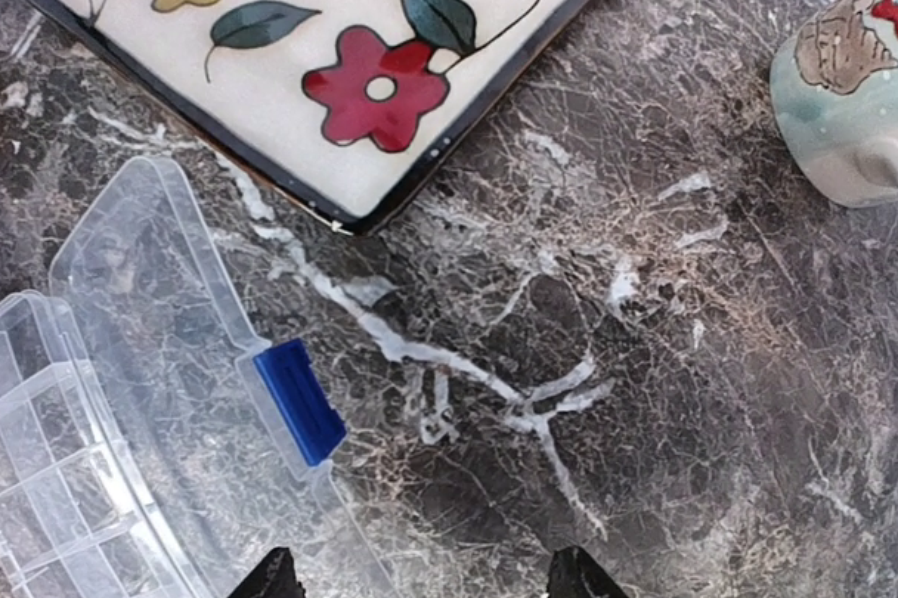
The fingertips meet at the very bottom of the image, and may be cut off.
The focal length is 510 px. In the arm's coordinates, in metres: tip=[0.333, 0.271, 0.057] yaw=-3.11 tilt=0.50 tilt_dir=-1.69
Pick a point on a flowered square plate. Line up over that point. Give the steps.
Flowered square plate: pixel (338, 76)
Going straight down, the gripper lands at: (415, 505)
Offset right in the image ≈ -0.022 m
Offset up in the image ≈ 0.120 m
Image right, in the arm's axes = (cos(yaw), sin(yaw)) = (cos(-3.11), sin(-3.11)) = (-1.000, -0.032)
Image up, in the arm's axes = (-sin(yaw), cos(yaw)) = (0.032, -1.000)
Move = offset right · image right + offset up · image up = -0.022 · (-1.000, -0.032) + 0.120 · (0.032, -1.000) = (0.026, -0.119) m
Goal = tip + move = (0.333, 0.271) + (0.026, -0.119) = (0.359, 0.152) m
Length of the move = √(0.026² + (-0.119)²) = 0.122 m
Lined up before the move (within 0.02 m)? 0.122 ≥ 0.02, so no
